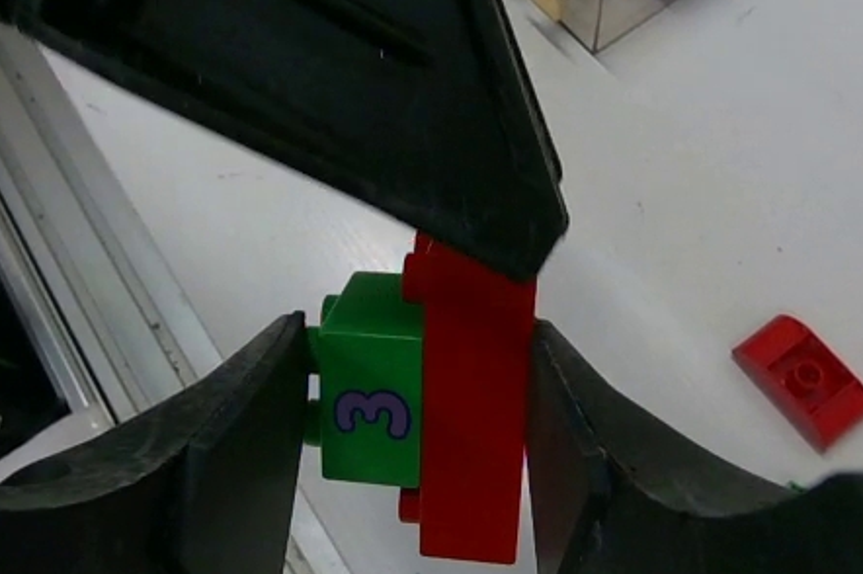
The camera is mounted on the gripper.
The real width of the red lego at pixel (821,395) is roughly 3.7 centimeters.
The z-distance from the camera to the red lego at pixel (821,395) is 36.5 centimeters.
